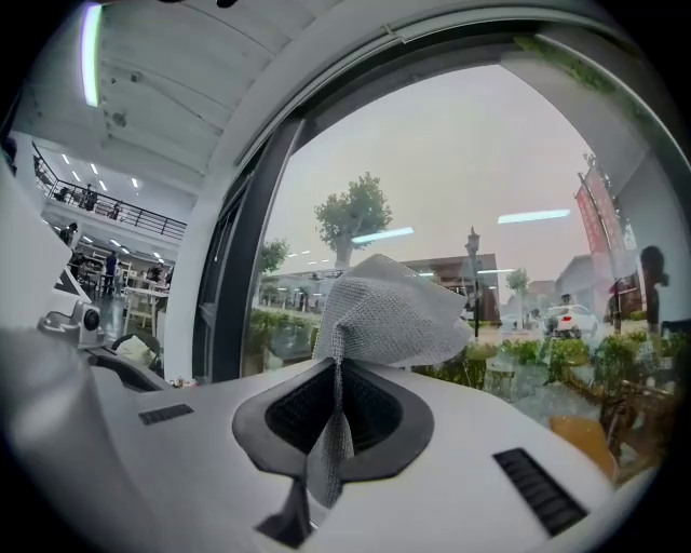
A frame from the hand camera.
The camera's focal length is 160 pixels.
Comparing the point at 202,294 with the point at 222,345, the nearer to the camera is the point at 222,345.
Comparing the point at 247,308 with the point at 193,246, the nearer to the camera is the point at 247,308.
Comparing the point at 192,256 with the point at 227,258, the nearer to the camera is the point at 227,258.
